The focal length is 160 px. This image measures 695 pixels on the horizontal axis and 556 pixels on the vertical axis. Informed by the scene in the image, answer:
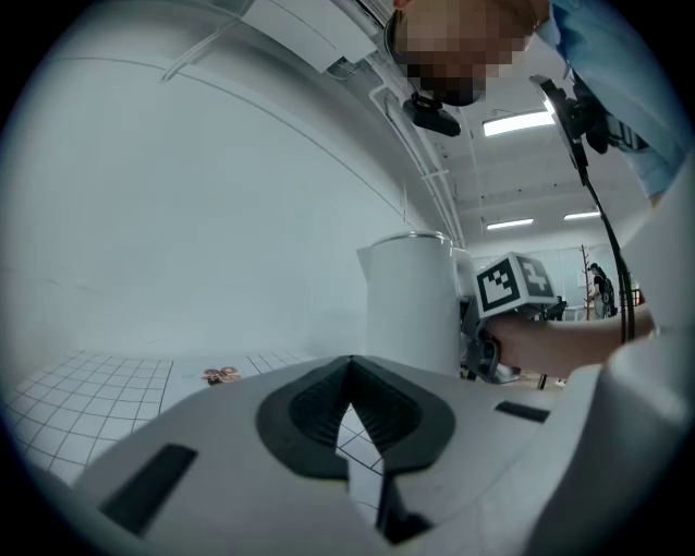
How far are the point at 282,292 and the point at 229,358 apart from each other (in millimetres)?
388

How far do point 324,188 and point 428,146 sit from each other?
1321 millimetres

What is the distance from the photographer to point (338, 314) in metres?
1.08

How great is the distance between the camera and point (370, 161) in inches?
57.11

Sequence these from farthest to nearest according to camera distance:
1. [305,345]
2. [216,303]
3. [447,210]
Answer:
[447,210]
[305,345]
[216,303]

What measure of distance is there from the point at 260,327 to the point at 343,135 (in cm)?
158.6

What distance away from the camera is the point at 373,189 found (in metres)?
1.44

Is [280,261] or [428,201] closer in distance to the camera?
[280,261]

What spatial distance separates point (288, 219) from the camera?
827 mm

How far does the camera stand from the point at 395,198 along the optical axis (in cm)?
178.9

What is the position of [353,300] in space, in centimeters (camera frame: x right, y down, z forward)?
(4.4, 16.4, 119.2)

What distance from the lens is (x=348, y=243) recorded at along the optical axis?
3.824ft

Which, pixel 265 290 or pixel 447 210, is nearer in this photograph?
pixel 265 290

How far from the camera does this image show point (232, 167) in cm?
59.8

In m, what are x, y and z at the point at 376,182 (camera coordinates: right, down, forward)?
(0.286, -0.952, 1.497)

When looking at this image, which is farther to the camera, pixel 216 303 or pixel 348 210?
pixel 348 210

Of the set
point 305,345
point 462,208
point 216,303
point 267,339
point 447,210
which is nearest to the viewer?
point 216,303

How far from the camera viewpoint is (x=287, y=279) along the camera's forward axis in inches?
32.22

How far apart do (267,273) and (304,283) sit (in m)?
0.22

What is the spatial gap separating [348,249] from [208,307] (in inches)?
35.38

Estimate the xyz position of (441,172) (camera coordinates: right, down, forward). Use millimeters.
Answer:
(1147, -1287, 1651)

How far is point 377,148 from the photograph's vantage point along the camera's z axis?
5.147ft

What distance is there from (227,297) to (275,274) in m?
0.25
